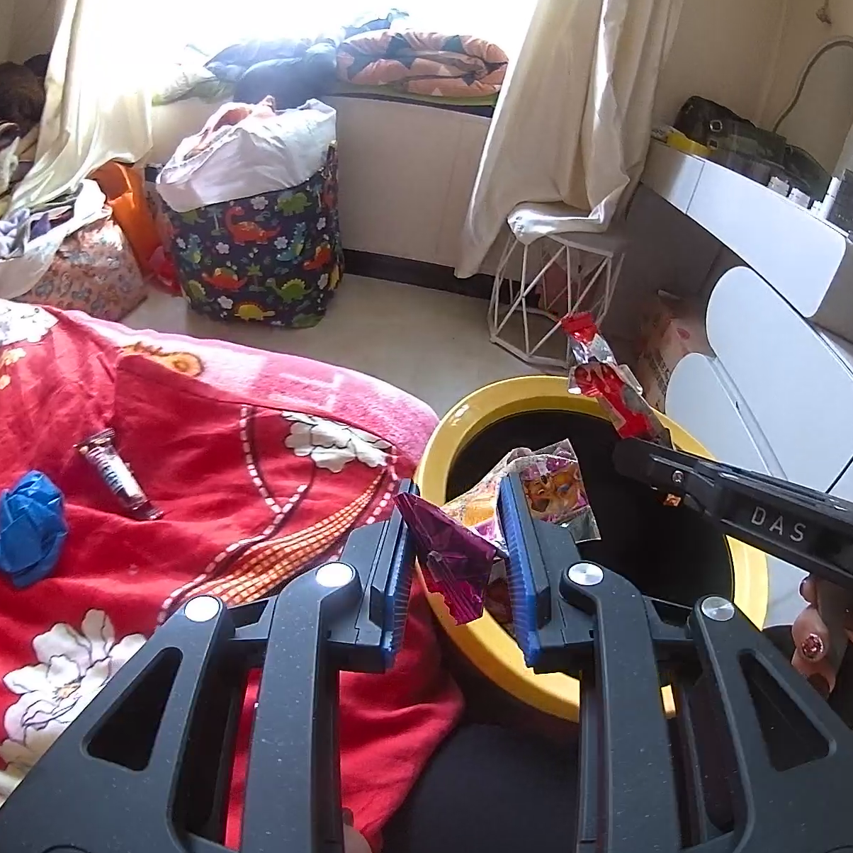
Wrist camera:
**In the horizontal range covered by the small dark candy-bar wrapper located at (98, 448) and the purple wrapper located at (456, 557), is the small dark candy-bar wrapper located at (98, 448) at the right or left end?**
left

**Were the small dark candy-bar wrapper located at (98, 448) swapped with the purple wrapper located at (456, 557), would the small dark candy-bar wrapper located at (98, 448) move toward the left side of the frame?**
no

